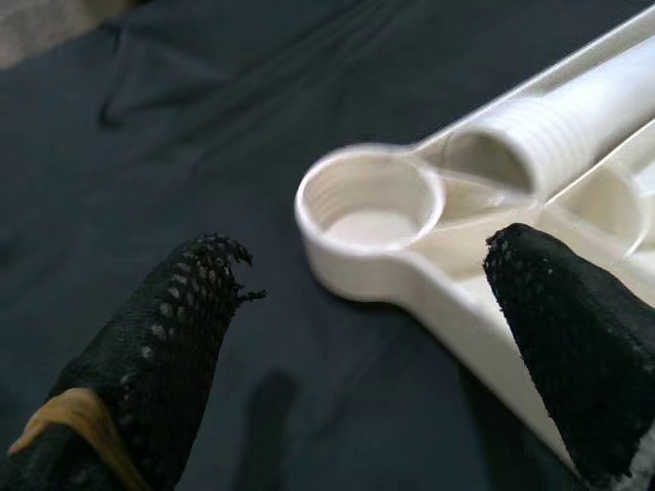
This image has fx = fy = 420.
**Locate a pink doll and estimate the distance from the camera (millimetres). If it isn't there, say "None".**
None

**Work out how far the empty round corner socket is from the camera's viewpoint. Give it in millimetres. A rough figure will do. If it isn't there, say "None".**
186 mm

